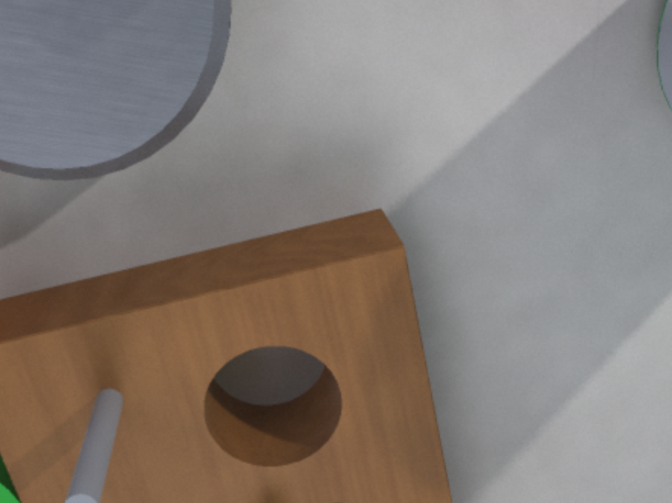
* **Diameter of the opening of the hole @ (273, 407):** 39 millimeters
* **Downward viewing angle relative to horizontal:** 69 deg
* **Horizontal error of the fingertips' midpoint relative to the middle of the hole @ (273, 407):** 23 millimeters
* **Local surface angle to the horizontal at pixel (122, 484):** 0 deg
